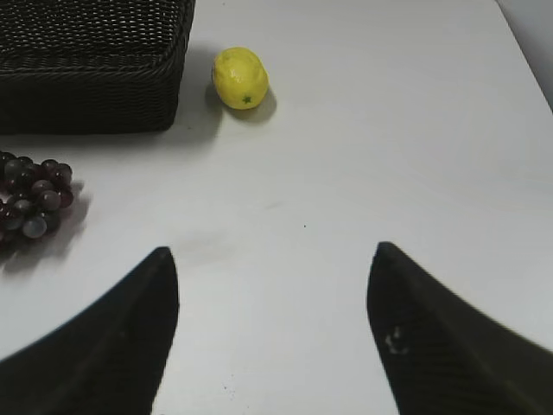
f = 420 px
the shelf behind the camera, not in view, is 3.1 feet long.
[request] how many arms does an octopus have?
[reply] eight arms
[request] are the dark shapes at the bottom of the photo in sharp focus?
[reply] no, they're quite blurry compared with the rest of the scene.
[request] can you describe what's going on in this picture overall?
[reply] a white tabletop is mostly empty, with a yellow lemon-like fruit near the top and a bunch of dark grapes at the left edge. part of a dark woven basket shows in the top left corner. two blurry dark gripper fingers poke in from the bottom.
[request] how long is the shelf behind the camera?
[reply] the shelf is 3.1 feet long.
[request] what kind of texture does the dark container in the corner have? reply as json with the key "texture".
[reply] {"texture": "woven"}
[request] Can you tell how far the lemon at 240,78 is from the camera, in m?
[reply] Approximately 0.473 m
